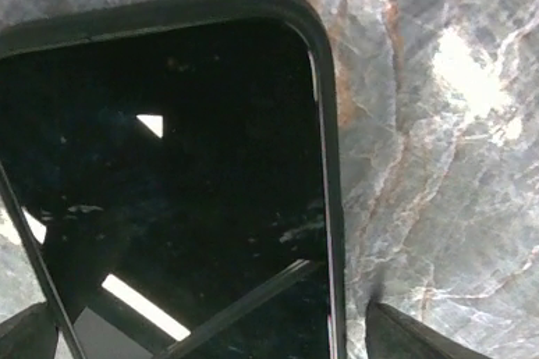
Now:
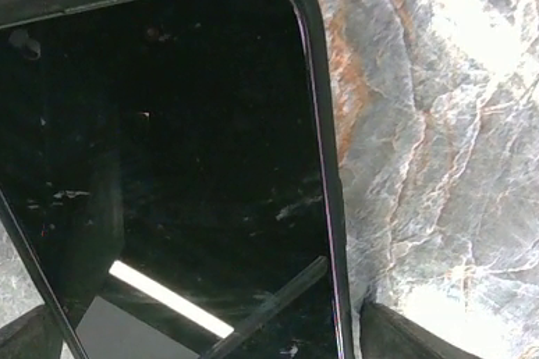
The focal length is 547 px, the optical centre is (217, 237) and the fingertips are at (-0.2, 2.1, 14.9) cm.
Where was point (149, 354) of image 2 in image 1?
[108, 350]
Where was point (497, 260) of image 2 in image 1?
[456, 286]
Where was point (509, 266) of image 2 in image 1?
[466, 292]
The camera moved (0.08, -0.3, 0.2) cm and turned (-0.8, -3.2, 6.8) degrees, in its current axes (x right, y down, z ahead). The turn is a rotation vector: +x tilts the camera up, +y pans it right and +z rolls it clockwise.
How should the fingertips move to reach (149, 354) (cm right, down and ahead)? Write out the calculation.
In image 1: (108, 350)
Lens distortion: small
Without the rotation = (108, 350) rotated by (0.8, 3.2, -6.8) degrees = (153, 351)
Parallax in x = 153 - 149 = 4 px, too small to triangulate
Depth by eye ≈ 15.2 cm
Right of the camera = (x - centre x) × depth / focal length = (149 - 217) × 15.2 / 547 = -1.9 cm
Down from the camera = (y - centre y) × depth / focal length = (354 - 237) × 15.2 / 547 = 3.3 cm
From the fingertips = (right, down, depth) - fingertips = (-1.9, 3.3, 15.2) - (-0.2, 2.1, 14.9) = (-1.7, 1.2, 0.3) cm
Between the fingers? yes
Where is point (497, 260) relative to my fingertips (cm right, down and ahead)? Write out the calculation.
In image 1: (456, 286)
Lens distortion: small
Without the rotation = (456, 286) rotated by (0.8, 3.2, -6.8) degrees = (497, 248)
Parallax in y = 248 - 260 = -12 px
Pixels from centre = 248 - 237 = 11 px
Depth = (focal length × move down - pixels from centre × move ahead) / parallax = (547 × (-0.3) - 11 × 0.2) / (-12) = (-164.1 - 2.2) / (-12) = -166.3 / (-12) = 13.9 cm
Right of the camera = (x - centre x) × depth / focal length = (497 - 217) × 13.9 / 547 = 7.1 cm
Down from the camera = (y - centre y) × depth / focal length = (260 - 237) × 13.9 / 547 = 0.6 cm
From the fingertips = (right, down, depth) - fingertips = (7.1, 0.6, 13.9) - (-0.2, 2.1, 14.9) = (7.3, -1.5, -1.0) cm
Between the fingers? no
